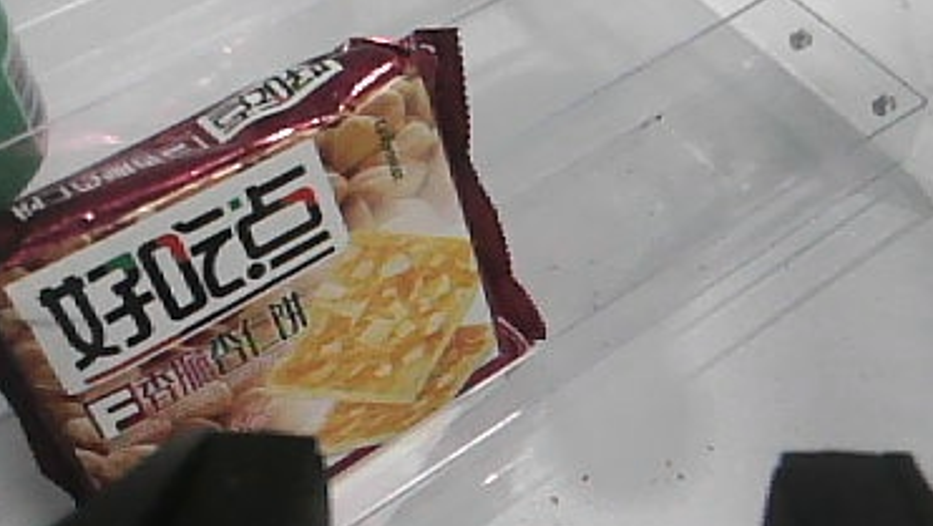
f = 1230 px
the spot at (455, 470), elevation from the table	0.0cm
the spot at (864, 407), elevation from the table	0.0cm
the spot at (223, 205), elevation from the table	12.0cm
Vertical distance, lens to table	35.5cm
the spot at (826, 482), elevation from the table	25.7cm
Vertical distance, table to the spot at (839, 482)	25.7cm
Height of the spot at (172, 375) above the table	8.5cm
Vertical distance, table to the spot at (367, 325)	6.5cm
